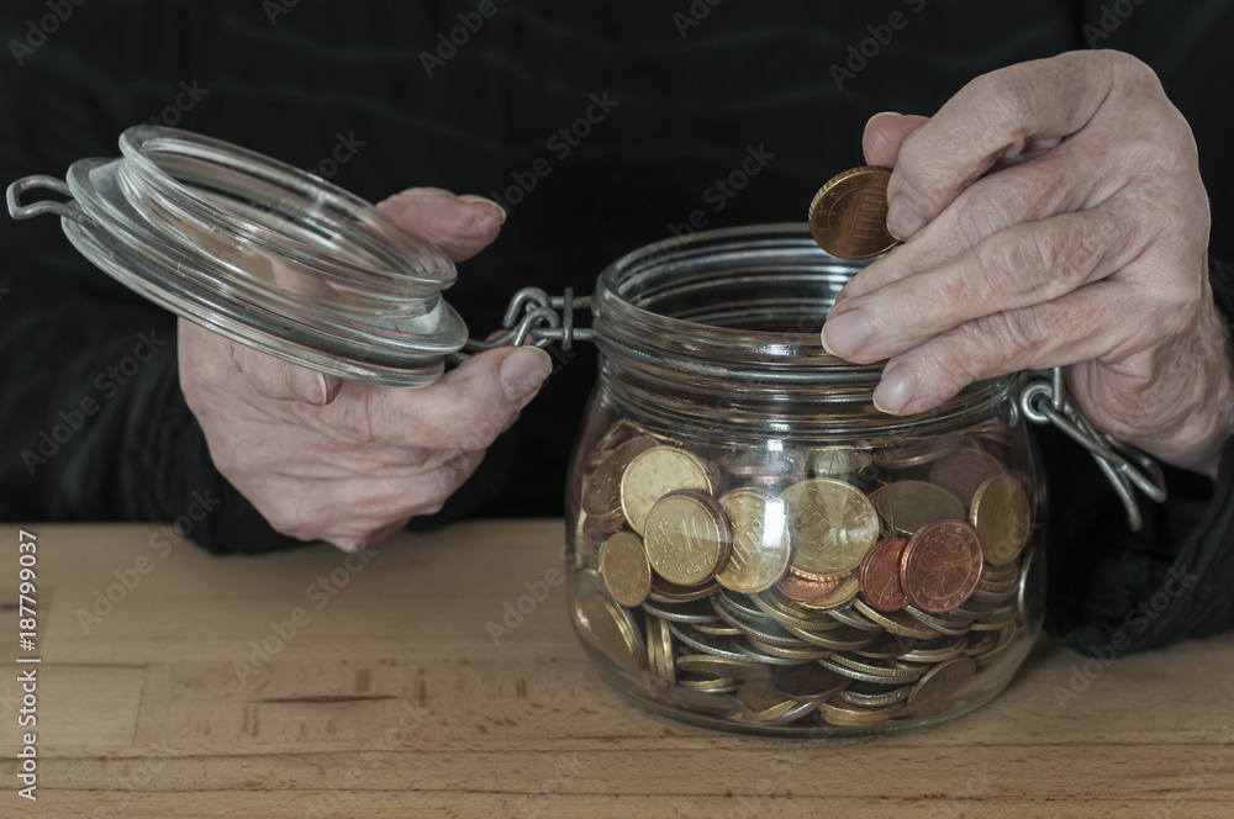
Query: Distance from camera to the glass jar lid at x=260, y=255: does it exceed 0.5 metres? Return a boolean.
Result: false
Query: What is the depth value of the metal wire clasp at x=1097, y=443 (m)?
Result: 0.393 metres.
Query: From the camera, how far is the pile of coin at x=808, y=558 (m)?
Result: It's about 0.357 metres away.
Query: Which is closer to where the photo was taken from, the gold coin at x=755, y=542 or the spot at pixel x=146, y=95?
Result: The nearer one is the gold coin at x=755, y=542.
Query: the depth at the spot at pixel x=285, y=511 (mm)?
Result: Somewhere near 450 millimetres.
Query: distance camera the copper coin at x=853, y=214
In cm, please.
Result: It's 38.1 centimetres away.
